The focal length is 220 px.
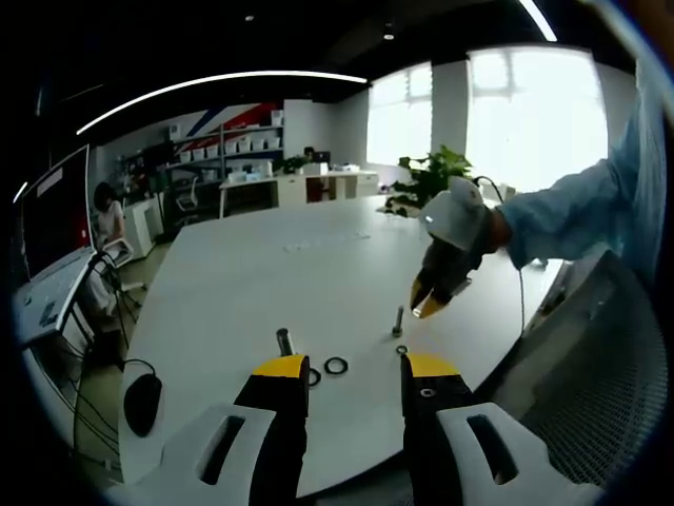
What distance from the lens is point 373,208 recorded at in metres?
1.154

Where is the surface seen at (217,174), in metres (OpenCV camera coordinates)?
(-3.222, -1.993, 4.391)

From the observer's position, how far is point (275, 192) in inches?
119.64

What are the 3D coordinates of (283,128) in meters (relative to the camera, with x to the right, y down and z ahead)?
(-1.697, -3.249, 4.743)

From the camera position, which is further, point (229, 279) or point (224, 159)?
point (224, 159)

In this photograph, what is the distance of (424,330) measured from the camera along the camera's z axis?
1.208ft

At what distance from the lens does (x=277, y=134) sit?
4.813 metres

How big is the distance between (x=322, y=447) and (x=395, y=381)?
139mm

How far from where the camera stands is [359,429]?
21.0cm

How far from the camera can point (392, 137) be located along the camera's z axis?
3758mm

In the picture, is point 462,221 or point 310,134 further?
point 310,134

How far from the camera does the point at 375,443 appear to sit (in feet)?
0.629

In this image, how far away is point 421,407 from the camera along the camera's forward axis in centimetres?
6.5

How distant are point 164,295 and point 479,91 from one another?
339.0 cm

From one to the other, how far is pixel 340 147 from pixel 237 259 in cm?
567.5

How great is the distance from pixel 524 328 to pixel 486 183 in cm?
255.9

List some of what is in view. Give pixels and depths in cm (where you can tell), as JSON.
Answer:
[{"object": "large dark monitor", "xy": [53, 216]}, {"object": "big white table", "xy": [253, 286], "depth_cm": 48.8}]

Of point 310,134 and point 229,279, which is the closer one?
point 229,279
